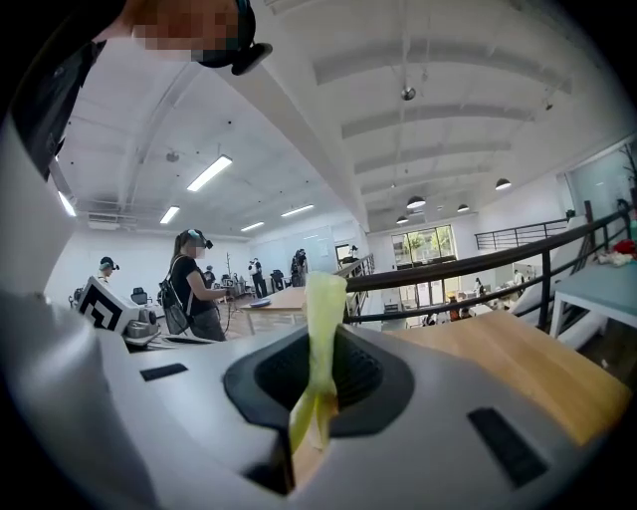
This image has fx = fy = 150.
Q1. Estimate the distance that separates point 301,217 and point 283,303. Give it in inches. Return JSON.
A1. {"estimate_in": 182.4}

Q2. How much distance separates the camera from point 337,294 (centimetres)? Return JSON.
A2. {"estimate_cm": 9.1}

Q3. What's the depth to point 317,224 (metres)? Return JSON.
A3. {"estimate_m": 5.541}

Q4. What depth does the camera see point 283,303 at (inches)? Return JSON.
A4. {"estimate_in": 58.0}

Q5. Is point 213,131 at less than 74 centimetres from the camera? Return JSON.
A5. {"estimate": false}

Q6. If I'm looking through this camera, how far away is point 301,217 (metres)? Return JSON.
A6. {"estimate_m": 5.714}

